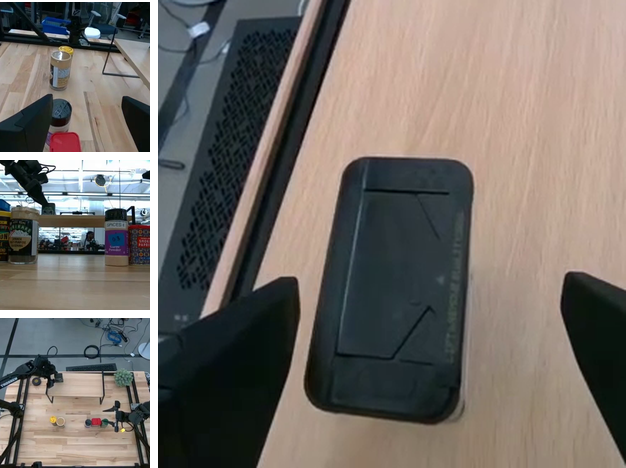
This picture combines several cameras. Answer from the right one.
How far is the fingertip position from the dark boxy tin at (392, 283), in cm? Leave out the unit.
2.0
